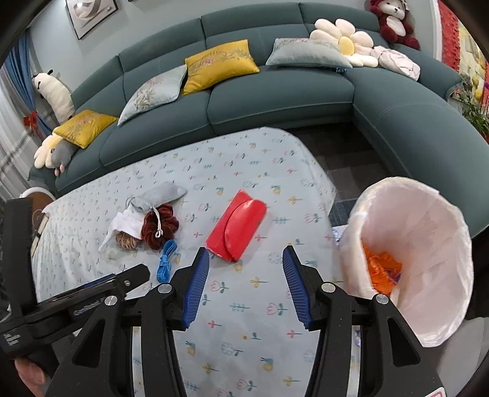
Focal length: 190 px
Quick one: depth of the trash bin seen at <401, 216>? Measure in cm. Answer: 27.0 centimetres
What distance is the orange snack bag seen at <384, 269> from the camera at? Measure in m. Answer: 0.283 metres
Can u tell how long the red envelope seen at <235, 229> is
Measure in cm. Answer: 8.9 centimetres
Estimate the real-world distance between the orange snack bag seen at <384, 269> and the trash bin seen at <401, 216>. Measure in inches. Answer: 4.2 inches
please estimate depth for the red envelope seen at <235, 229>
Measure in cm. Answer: 23.8 centimetres
